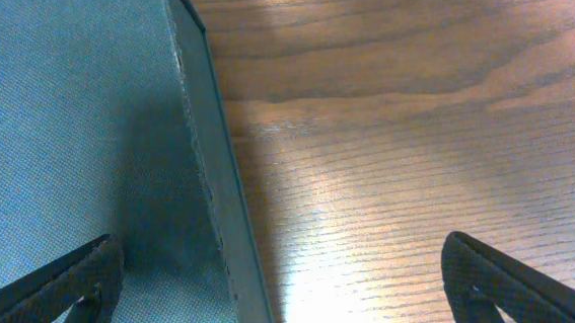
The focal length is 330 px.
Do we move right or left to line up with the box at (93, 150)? Left.
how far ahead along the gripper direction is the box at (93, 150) 3.1 cm.
